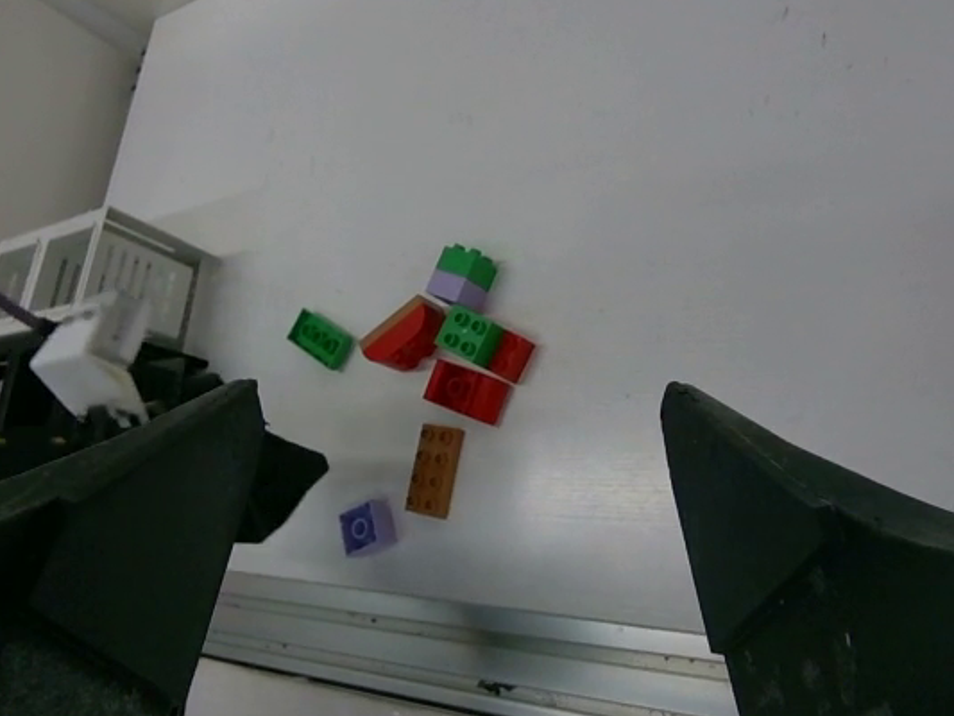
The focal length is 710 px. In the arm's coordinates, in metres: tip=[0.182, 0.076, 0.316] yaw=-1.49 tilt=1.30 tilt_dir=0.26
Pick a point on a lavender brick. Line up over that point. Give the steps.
Lavender brick: pixel (448, 287)
Spot straight below the gripper: (765, 515)
Offset right in the picture ≈ -0.191 m
Offset up in the picture ≈ 0.166 m
Picture right, in the arm's axes = (cos(yaw), sin(yaw)) = (cos(-1.49), sin(-1.49)) = (0.081, -0.997)
Picture up, in the arm's axes = (-sin(yaw), cos(yaw)) = (0.997, 0.081)
Move = offset right × picture right + offset up × picture up = -0.191 × (0.081, -0.997) + 0.166 × (0.997, 0.081) = (0.150, 0.204) m
Goal = tip + move = (0.182, 0.076) + (0.150, 0.204) = (0.332, 0.280) m
Distance to move = √(0.150² + 0.204²) = 0.253 m
Lined up before moving (within 0.02 m)? 0.253 ≥ 0.02, so no
